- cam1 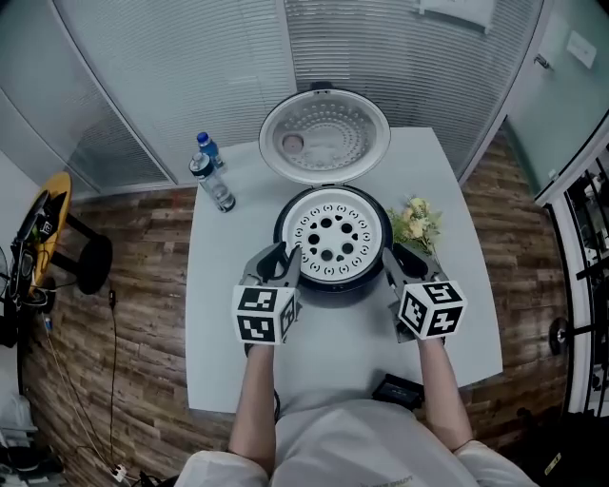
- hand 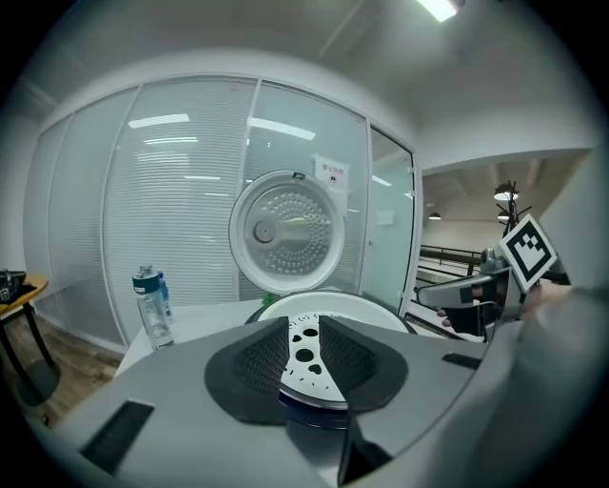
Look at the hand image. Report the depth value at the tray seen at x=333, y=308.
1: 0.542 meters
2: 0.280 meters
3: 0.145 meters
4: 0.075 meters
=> 2
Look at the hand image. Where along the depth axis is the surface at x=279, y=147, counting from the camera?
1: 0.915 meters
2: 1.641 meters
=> 1
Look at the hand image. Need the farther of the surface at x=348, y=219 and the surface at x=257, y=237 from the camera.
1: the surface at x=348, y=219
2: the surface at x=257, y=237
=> 1
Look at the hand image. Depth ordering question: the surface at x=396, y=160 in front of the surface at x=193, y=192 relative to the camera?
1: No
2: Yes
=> 1
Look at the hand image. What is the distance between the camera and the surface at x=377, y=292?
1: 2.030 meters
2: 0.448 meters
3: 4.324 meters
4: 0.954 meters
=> 1
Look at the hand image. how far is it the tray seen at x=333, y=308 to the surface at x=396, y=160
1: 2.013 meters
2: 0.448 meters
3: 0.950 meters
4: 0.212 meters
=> 1
